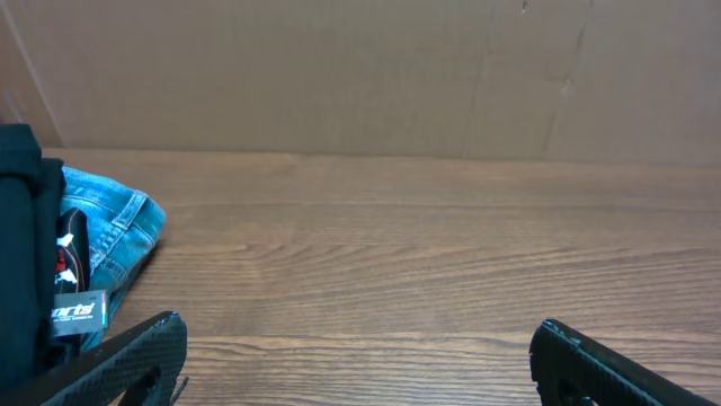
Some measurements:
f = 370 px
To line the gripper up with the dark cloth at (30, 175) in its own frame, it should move 9.0 in to the left and 0.8 in down.
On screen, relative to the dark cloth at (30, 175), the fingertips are lower.
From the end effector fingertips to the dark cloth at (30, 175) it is 11.1 in.
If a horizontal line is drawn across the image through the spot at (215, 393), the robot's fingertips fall above it.
